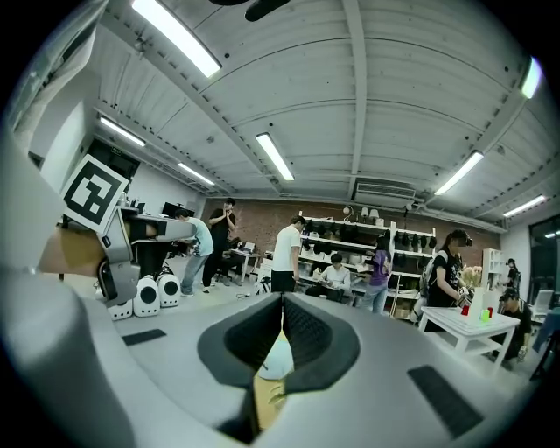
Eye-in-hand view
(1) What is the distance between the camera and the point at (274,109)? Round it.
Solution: About 154 cm.
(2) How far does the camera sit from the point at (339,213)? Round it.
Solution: About 335 cm.
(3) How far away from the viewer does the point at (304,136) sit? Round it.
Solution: About 195 cm.
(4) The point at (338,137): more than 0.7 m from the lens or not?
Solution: Yes.
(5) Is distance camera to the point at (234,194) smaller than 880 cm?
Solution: Yes.
